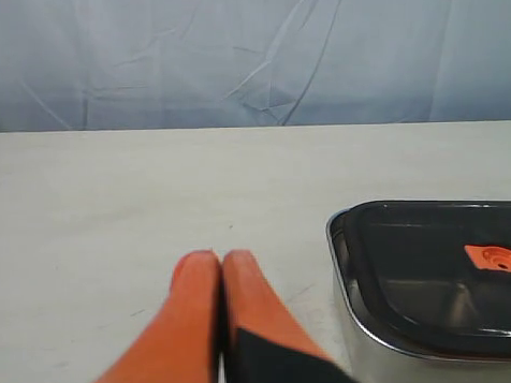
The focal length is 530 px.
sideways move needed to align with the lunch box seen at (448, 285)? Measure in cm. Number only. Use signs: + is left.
-14.0
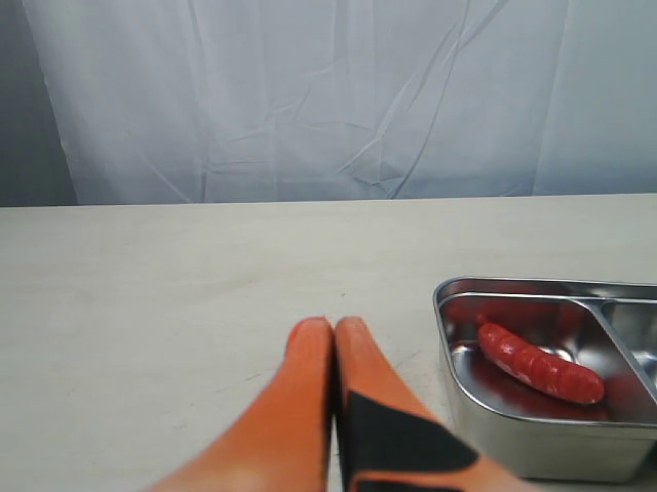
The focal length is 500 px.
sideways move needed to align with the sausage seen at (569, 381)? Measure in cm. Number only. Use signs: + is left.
-17.4
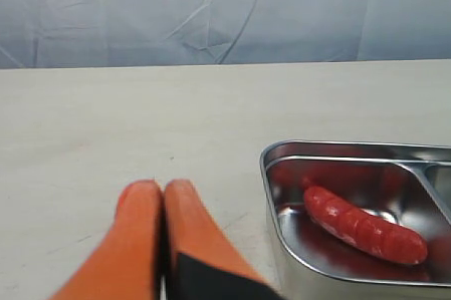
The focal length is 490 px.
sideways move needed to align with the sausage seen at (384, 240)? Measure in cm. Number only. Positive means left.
-16.9
